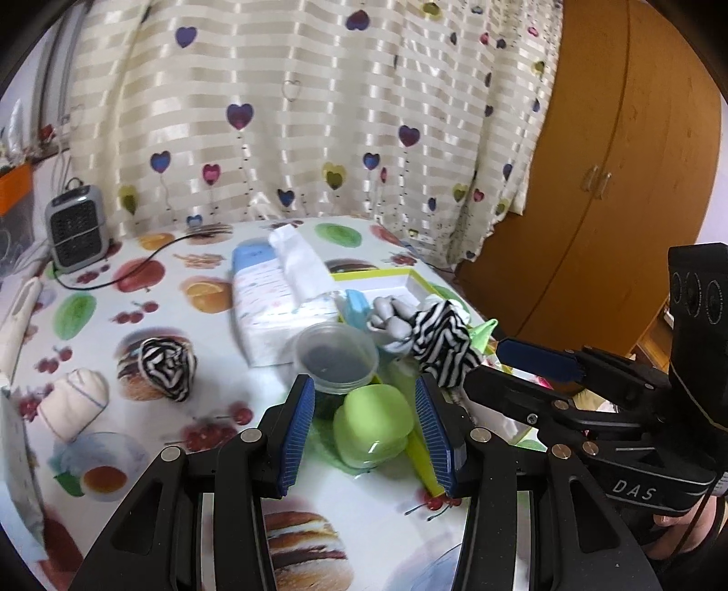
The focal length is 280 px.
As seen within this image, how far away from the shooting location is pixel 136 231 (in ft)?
1.466

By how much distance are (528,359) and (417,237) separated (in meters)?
0.835

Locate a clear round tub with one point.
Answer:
[336, 357]

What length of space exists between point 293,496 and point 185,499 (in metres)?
0.154

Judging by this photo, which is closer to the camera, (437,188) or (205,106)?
(205,106)

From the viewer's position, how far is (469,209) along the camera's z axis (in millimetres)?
934

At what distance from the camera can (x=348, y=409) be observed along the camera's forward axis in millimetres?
184

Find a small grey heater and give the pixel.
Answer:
(74, 234)

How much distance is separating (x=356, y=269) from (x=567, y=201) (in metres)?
0.815

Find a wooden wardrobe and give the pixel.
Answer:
(604, 182)

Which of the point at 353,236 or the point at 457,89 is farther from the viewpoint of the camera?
the point at 457,89

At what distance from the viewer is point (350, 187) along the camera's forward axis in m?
0.676

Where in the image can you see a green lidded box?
[373, 425]

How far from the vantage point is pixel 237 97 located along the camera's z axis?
423 millimetres

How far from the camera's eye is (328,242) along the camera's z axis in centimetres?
49.7

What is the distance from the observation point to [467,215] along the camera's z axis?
953mm

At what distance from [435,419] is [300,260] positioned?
223 millimetres

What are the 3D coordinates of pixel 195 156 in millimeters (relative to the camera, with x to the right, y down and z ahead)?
(-346, -315, 439)

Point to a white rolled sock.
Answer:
(74, 401)

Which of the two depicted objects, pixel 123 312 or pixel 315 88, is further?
pixel 315 88

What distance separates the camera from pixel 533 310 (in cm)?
91.8

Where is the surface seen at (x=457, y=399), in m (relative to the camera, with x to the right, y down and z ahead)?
(0.082, 0.079, 0.226)

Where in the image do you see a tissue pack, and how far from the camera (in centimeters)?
(278, 295), 24.5 centimeters
